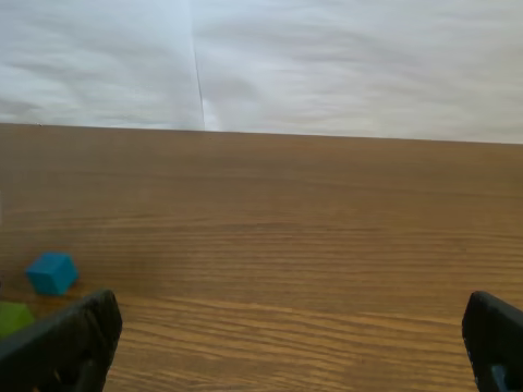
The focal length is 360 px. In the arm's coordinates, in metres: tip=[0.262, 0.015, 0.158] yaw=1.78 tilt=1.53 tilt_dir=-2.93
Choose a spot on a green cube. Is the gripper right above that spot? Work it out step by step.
Green cube: at (12, 319)
Going straight down, the gripper lands: below the picture
Error right in the picture ≈ -0.217 m
Error up in the picture ≈ 0.111 m
Picture right, in the arm's axes = (cos(yaw), sin(yaw)) = (cos(1.78), sin(1.78)) = (-0.208, 0.978)
Picture up, in the arm's axes = (-sin(yaw), cos(yaw)) = (-0.978, -0.208)
Move = error right × picture right + error up × picture up = -0.217 × (-0.208, 0.978) + 0.111 × (-0.978, -0.208) = (-0.063, -0.235) m
Target = tip + move = (0.262, 0.015) + (-0.063, -0.235) = (0.199, -0.220) m
Length of the move = √((-0.063)² + (-0.235)²) = 0.243 m
Lined up (within 0.02 m)? 0.243 ≥ 0.02, so no
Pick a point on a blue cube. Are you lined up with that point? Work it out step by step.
Blue cube: at (53, 273)
Going straight down, the gripper lands: below the picture
Error right in the picture ≈ -0.217 m
Error up in the picture ≈ 0.165 m
Picture right, in the arm's axes = (cos(yaw), sin(yaw)) = (cos(1.78), sin(1.78)) = (-0.208, 0.978)
Picture up, in the arm's axes = (-sin(yaw), cos(yaw)) = (-0.978, -0.208)
Move = error right × picture right + error up × picture up = -0.217 × (-0.208, 0.978) + 0.165 × (-0.978, -0.208) = (-0.116, -0.247) m
Target = tip + move = (0.262, 0.015) + (-0.116, -0.247) = (0.146, -0.232) m
Length of the move = √((-0.116)² + (-0.247)²) = 0.273 m
Lined up (within 0.02 m)? 0.273 ≥ 0.02, so no
